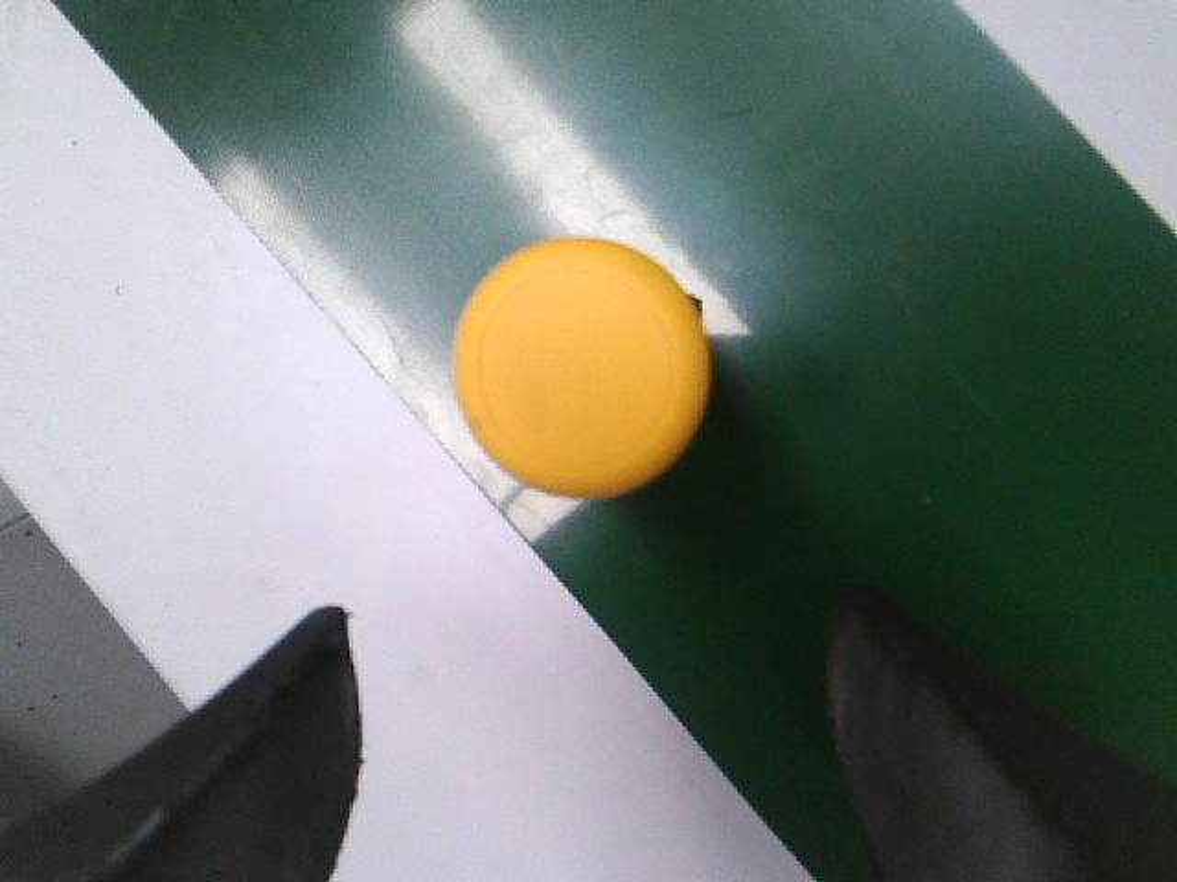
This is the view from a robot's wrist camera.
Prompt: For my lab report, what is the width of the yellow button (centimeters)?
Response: 3.4 cm.

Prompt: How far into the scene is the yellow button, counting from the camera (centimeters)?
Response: 11.6 cm.

